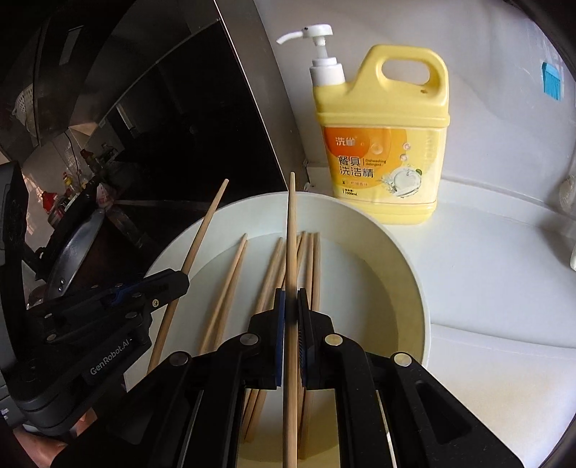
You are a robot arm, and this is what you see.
Figure out whether the spot at pixel (225, 361) or the spot at pixel (317, 254) is nearer the camera. the spot at pixel (225, 361)
What depth does the camera see the spot at pixel (107, 171) at (mm)? A rough figure will do. 700 mm
Is the spot at pixel (331, 333) further away from the camera than the spot at pixel (164, 289)? (Y/N) N
Give me the depth of the spot at pixel (376, 280). Report lengths in mm. A rough figure will do. 210 mm
distance camera the spot at pixel (401, 350)
Report lengths in mm. A rough figure will do. 155 mm
Distance between the spot at pixel (331, 333) and the spot at pixel (401, 350) please
Report lengths in mm. A rough figure will do. 115 mm
Can you measure the spot at pixel (376, 280) to the spot at pixel (107, 171) (mm)? A rough figure will do. 1096 mm
